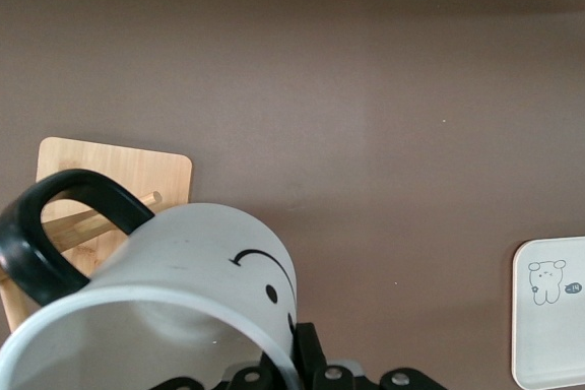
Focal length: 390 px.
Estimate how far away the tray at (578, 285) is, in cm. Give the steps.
Actual span ~ 21.7 cm
Edges: (577, 238), (577, 384)
Span in pixels = 384 - 238 = 146 px
Depth = focal length * actual span / span in pixels = 390 * 21.7 / 146 = 58.0 cm
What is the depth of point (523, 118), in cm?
53.0
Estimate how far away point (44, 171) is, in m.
0.429
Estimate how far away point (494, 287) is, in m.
0.541
